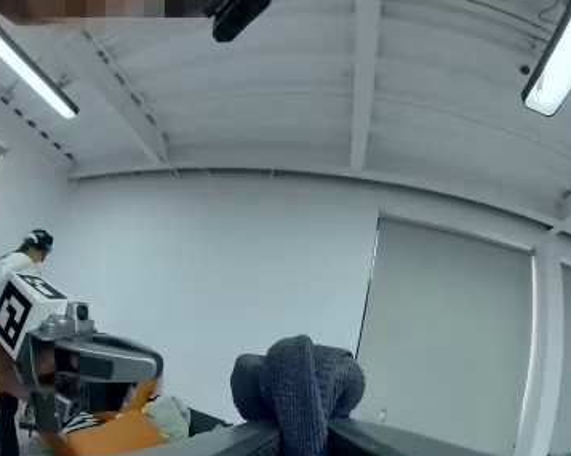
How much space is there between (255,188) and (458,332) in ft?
6.956

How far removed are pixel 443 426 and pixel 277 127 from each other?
2662 mm

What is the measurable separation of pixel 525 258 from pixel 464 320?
0.944m

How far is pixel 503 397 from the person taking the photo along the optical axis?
1124mm

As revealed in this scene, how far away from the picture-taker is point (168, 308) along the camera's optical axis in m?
1.882

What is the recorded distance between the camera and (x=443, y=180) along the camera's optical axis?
5.644 feet

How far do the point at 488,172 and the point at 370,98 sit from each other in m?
1.157

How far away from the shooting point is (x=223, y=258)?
1.990 m

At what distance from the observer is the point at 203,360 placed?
5.293ft

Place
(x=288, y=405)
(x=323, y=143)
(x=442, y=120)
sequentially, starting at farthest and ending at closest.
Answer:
(x=323, y=143)
(x=442, y=120)
(x=288, y=405)

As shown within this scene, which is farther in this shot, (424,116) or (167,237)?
(167,237)

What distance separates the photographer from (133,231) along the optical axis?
237.0 centimetres

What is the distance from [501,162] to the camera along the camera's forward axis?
1.474 meters

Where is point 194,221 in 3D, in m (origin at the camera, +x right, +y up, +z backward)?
(-0.840, 0.081, -2.235)

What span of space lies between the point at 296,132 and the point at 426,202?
1.203 m

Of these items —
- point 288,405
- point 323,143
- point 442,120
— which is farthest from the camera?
point 323,143

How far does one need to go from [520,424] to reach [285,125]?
3091mm

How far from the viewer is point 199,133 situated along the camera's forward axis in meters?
2.209

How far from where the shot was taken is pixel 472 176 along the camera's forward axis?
5.564 feet

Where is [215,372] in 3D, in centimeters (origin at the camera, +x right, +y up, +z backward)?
(-55.5, -103.7, -155.5)

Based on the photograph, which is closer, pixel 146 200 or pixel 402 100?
pixel 402 100

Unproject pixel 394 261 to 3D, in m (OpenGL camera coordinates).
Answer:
(0.889, -0.246, -1.851)
